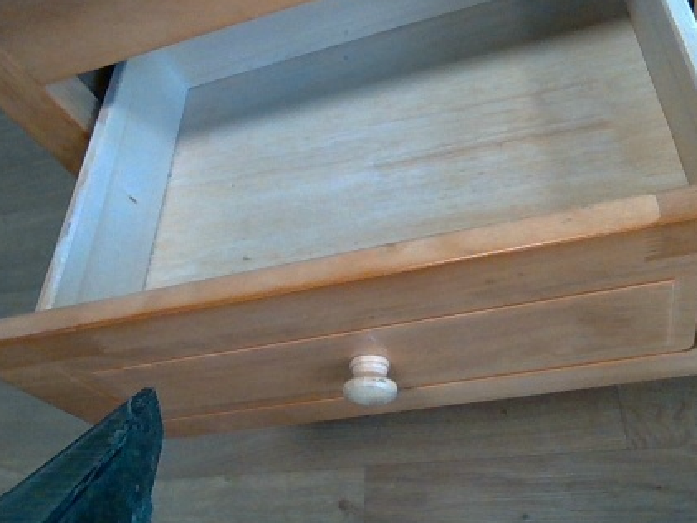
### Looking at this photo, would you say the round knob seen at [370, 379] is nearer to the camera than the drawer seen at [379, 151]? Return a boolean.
True

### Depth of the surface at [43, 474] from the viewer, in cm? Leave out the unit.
8.0

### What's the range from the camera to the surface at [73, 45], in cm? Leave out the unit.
37.9

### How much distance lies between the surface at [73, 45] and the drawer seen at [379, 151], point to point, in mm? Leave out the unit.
193

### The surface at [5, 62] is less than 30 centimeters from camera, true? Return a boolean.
False

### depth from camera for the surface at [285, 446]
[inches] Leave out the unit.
27.0

